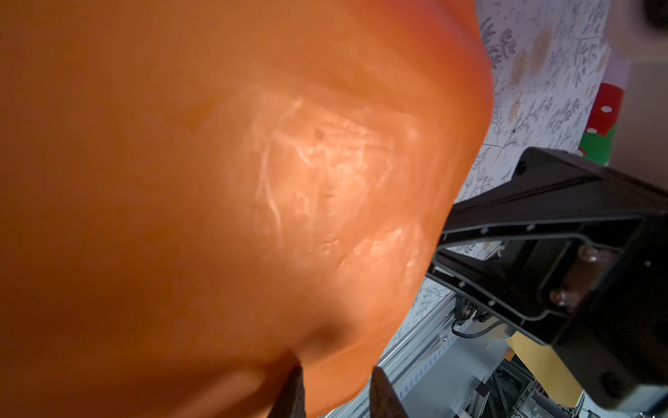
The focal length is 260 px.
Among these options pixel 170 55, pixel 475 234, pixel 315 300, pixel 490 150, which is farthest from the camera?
pixel 490 150

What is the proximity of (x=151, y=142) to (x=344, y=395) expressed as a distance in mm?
115

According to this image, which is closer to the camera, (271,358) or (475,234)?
(271,358)

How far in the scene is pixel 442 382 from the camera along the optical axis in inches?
18.46

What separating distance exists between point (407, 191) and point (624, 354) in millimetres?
105

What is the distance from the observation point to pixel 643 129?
0.105 meters

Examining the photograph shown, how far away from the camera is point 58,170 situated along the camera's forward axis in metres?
0.042

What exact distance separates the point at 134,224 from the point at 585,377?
0.514 ft

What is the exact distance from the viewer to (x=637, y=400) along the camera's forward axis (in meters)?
0.085

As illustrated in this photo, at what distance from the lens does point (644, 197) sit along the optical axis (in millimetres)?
93

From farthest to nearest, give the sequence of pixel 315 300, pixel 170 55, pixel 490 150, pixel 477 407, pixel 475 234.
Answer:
pixel 477 407 → pixel 490 150 → pixel 475 234 → pixel 315 300 → pixel 170 55

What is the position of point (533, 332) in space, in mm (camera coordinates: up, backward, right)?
(-51, -110, 87)

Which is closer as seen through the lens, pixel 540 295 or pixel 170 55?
pixel 170 55

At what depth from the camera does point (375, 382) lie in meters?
0.079

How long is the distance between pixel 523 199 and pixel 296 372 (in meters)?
0.105

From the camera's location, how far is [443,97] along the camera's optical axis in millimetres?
62

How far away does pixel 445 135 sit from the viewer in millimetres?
66

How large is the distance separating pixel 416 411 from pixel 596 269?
465 mm

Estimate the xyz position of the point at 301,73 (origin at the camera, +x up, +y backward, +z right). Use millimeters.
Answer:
(22, -49, -6)

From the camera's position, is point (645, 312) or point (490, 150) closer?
point (645, 312)

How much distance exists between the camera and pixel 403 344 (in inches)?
12.61

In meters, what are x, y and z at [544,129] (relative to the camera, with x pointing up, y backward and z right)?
(0.096, -0.352, 0.279)
